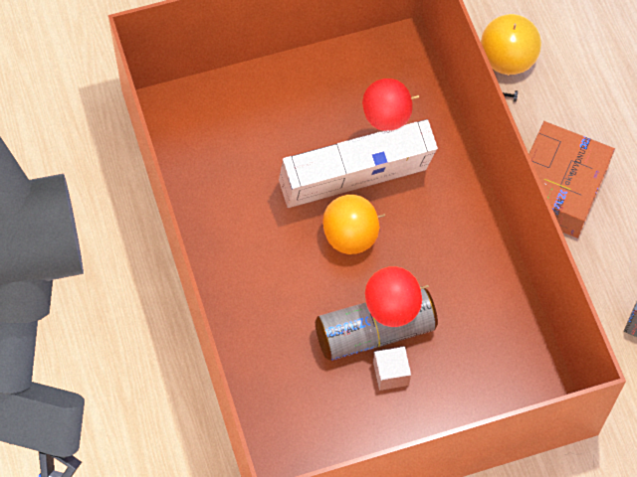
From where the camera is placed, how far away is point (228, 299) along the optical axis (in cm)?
189.7

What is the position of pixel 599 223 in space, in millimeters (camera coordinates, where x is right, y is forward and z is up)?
(339, 1951, 19)

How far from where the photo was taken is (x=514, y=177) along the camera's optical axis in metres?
1.864

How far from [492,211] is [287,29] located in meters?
0.341

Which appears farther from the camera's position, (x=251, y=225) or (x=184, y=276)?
(x=251, y=225)

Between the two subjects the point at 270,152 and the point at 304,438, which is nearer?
the point at 304,438

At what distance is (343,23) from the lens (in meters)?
2.036

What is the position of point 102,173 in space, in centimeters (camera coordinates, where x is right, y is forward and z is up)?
(-26.4, 197.2, 8.0)

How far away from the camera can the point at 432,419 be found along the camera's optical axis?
72.22 inches

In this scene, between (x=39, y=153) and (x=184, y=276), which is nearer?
(x=184, y=276)

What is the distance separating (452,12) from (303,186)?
28.1 cm

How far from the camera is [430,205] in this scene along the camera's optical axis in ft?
6.416

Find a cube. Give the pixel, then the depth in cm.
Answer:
[391,368], 182.4 cm

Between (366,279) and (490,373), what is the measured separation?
183mm

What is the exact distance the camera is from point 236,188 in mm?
1962

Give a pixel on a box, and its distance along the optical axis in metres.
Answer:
(356, 163), 1.878 metres

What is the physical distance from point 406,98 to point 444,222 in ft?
0.551

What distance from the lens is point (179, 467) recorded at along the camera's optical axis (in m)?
1.809

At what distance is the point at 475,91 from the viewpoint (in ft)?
6.319
